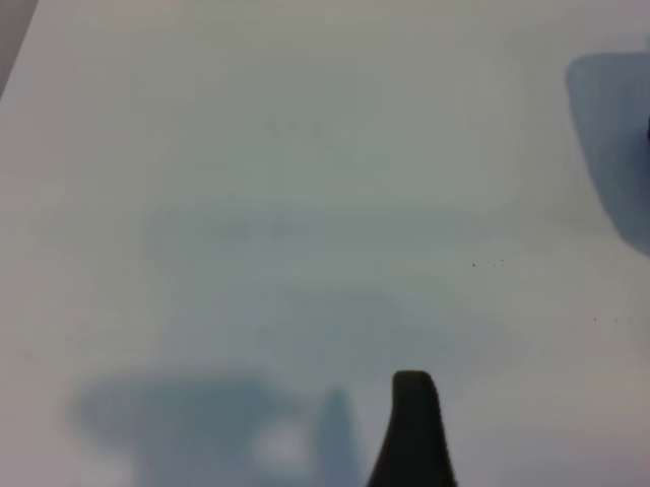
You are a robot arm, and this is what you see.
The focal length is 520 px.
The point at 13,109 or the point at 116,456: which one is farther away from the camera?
the point at 13,109
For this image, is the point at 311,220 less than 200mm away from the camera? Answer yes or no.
no
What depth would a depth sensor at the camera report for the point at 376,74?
396mm
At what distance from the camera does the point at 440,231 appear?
333mm
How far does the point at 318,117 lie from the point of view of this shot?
374mm
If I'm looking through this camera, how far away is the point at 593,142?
371mm
